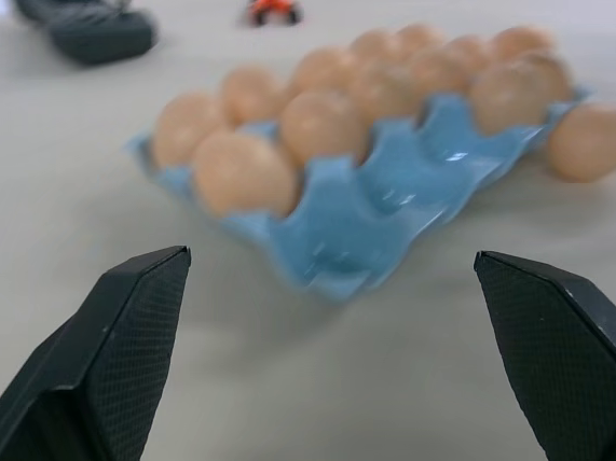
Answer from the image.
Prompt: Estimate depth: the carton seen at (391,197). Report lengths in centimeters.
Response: It's 17.7 cm away.

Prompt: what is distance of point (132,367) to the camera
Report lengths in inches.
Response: It's about 2.7 in away.

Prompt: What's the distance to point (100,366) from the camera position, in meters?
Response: Roughly 0.059 m from the viewpoint.

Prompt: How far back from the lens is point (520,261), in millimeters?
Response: It's about 90 mm away.

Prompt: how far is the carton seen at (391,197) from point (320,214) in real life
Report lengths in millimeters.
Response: They're about 38 mm apart.

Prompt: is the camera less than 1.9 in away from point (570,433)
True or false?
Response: false

